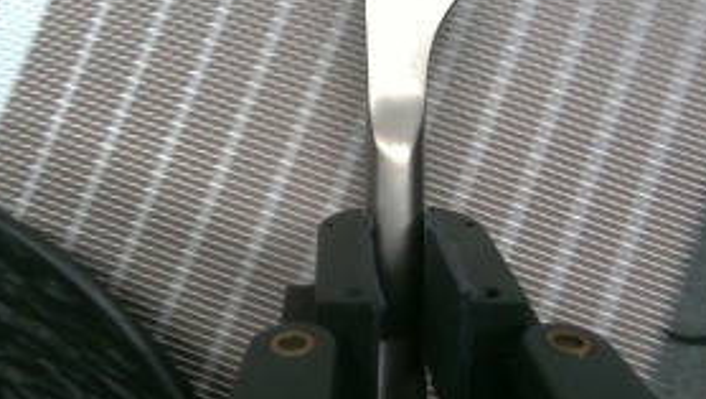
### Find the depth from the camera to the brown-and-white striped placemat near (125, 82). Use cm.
approximately 12.5 cm

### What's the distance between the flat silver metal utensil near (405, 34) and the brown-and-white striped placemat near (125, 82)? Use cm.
approximately 6.8 cm

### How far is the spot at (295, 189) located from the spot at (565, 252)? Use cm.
approximately 6.4 cm

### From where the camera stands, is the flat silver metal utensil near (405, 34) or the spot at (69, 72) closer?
the flat silver metal utensil near (405, 34)

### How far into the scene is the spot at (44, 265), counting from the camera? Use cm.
approximately 9.4 cm

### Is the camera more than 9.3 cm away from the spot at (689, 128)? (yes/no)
yes

